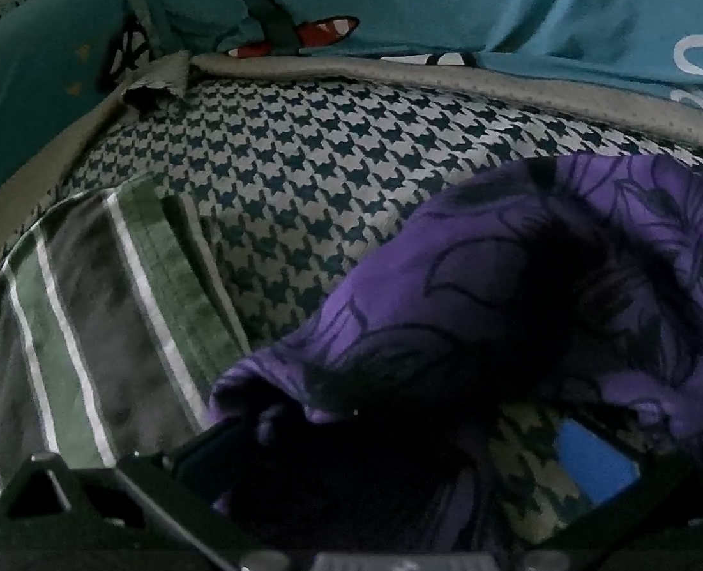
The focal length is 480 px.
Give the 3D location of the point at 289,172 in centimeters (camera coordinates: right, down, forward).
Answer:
(-4.0, -7.1, 29.5)

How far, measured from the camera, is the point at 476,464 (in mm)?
163

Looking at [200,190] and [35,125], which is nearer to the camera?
[200,190]

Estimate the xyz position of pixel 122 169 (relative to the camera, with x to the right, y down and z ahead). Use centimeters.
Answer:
(-18.6, -9.4, 34.6)

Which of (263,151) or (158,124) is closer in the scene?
(263,151)

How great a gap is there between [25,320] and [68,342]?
40mm

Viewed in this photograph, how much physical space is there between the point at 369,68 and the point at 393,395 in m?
0.275

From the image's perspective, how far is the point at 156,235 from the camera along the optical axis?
21.8 cm

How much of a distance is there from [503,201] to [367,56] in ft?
0.761

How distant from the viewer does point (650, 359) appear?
15.2cm

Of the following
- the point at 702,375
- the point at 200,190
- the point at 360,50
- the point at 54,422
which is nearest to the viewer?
the point at 702,375

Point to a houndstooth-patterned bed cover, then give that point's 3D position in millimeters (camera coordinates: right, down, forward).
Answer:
(292,170), at (-39, -73, 297)

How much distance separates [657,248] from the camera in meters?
0.176

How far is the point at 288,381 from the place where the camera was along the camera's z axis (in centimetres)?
14.5

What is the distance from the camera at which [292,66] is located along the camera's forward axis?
369mm

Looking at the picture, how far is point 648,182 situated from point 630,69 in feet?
0.498

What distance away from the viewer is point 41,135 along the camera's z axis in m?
0.391

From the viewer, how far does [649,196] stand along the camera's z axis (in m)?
0.178
